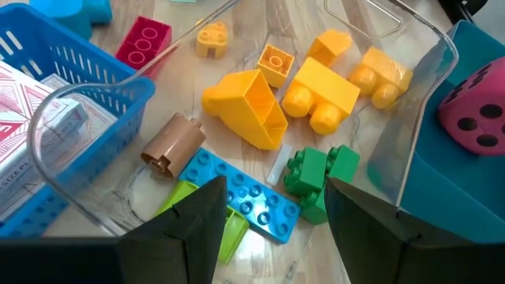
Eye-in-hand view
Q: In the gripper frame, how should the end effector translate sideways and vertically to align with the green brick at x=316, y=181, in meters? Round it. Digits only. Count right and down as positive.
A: (+0.04, +0.04)
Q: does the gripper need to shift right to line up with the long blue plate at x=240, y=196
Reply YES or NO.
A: NO.
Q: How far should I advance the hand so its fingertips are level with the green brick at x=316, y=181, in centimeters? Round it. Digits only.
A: 8
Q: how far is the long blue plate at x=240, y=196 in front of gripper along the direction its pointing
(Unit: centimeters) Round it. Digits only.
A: 8
